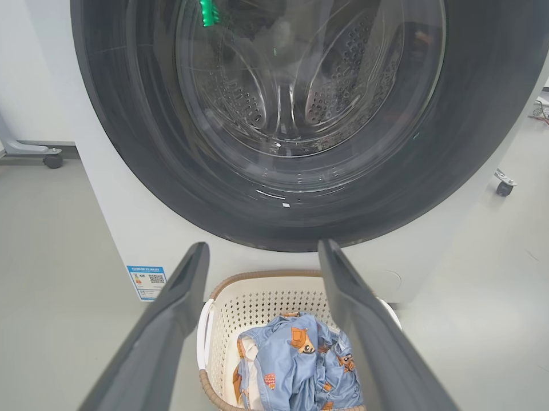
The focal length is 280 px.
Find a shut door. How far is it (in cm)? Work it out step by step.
Position in the image: (122, 115)
Endpoints: (102, 126), (510, 126)
Size in the image = 510 − 102 = 408 px
Physical size ≈ 46.5 cm
Distance from the camera = focal length × physical size ÷ size in the image = 280 × 46.5 ÷ 408 = 31.9 cm
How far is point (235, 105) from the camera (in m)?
0.365
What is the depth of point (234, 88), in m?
0.353
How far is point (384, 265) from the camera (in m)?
0.513
